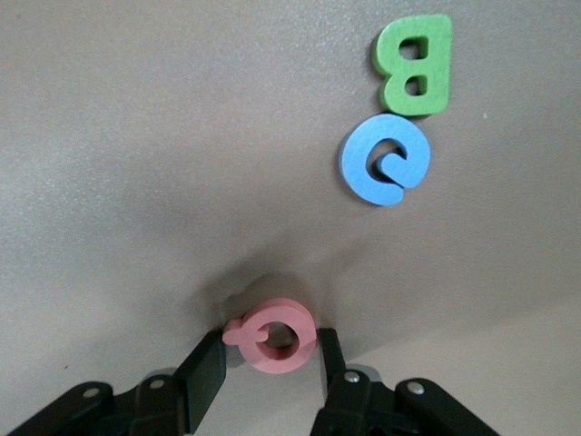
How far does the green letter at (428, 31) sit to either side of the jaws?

Best guess: 5 cm to the right.

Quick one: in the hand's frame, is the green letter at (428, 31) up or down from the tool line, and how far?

Looks like 13 cm up.

